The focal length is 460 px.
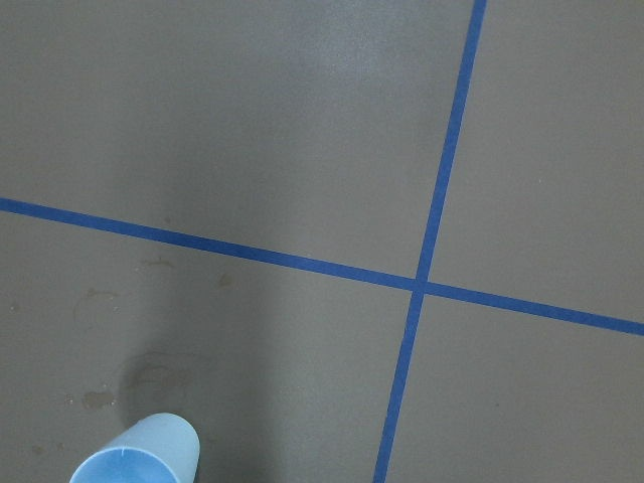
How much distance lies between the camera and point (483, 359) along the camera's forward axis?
376 mm

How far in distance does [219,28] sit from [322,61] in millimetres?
85

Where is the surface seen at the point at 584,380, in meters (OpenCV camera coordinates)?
(0.214, 0.115, 0.378)

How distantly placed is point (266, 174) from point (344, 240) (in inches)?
3.22

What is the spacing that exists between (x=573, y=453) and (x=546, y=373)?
0.07 metres

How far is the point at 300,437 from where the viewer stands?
14.75 inches

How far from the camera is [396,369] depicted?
375 mm

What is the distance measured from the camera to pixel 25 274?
36.7 cm

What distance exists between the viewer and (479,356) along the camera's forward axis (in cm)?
37.6

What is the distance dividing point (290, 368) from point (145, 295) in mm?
129

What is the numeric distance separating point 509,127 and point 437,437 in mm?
257

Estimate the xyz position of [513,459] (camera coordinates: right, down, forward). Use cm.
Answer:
(15.7, 18.0, 37.9)

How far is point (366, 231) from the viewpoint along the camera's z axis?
371 millimetres

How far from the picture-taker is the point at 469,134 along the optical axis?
1.216 ft

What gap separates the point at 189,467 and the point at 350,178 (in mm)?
242

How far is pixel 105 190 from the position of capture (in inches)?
14.42

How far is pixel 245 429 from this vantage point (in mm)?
374

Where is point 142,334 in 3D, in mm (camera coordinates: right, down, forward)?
(-143, 76, 370)
